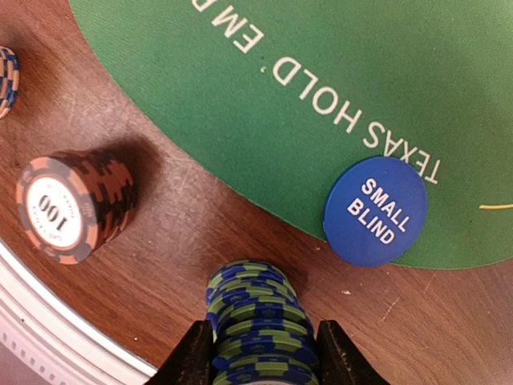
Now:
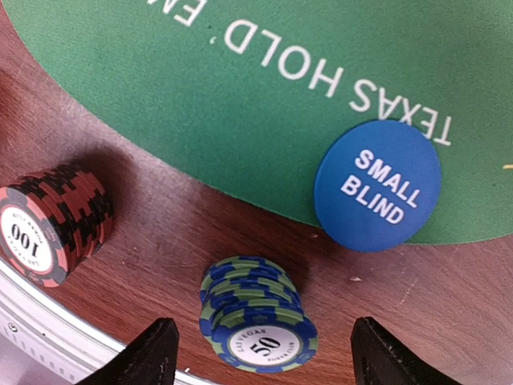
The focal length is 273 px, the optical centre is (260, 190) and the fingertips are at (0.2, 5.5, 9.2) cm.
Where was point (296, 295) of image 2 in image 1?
[296, 299]
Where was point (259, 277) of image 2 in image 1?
[267, 278]
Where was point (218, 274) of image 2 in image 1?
[229, 273]
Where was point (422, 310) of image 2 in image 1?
[400, 329]
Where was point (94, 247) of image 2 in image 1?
[116, 233]
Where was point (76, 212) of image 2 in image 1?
[112, 195]
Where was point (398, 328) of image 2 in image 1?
[377, 345]
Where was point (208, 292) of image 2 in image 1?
[217, 289]
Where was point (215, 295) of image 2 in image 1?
[226, 291]
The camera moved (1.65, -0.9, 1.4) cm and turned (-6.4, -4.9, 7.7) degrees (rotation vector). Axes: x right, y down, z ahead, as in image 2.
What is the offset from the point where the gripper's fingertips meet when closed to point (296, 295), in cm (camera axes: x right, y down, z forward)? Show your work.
Match in image 1: (296, 299)
Lens distortion: small
Without the rotation = (296, 299) rotated by (6.4, 4.9, -7.7) degrees = (330, 259)
Parallax in y = 259 − 295 = -36 px
Pixels from centre = 259 − 190 = 69 px
Depth = (focal length × move down − pixels from centre × move ahead) / parallax = (273 × (-0.9) − 69 × 1.4) / (-36) = (-245.7 − 96.6) / (-36) = -342.3 / (-36) = 9.5 cm
Right of the camera ≈ 1.3 cm
Down from the camera ≈ 3.9 cm
Offset = (right, down, depth) − fingertips = (1.3, 3.9, 9.5) − (0.2, 5.5, 9.2) = (1.1, -1.6, 0.3) cm
Would closing now pinch that exact spot? maybe
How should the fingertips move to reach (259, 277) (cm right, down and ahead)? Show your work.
Match in image 1: (267, 278)
Lens distortion: small
Without the rotation = (267, 278) rotated by (6.4, 4.9, -7.7) degrees = (299, 243)
Parallax in x = 299 − 259 = 40 px
Pixels from centre = 299 − 260 = 39 px
Depth = (focal length × move right − pixels from centre × move ahead) / parallax = (273 × 1.65 − 39 × 1.4) / 40 = (450.45 − 54.6) / 40 = 395.85 / 40 = 9.9 cm
Right of the camera = (x − centre x) × depth / focal length = (259 − 260) × 9.9 / 273 = 0.0 cm
Down from the camera = (y − centre y) × depth / focal length = (277 − 190) × 9.9 / 273 = 3.2 cm
Offset = (right, down, depth) − fingertips = (0.0, 3.2, 9.9) − (0.2, 5.5, 9.2) = (-0.2, -2.3, 0.7) cm
Would closing now pinch that exact spot? no
